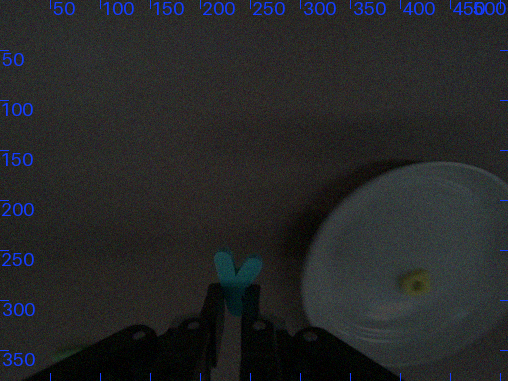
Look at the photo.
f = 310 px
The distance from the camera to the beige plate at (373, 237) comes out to 26.4 cm.
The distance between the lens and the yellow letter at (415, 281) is 28.0 cm.
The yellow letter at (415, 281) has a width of 2.8 cm.
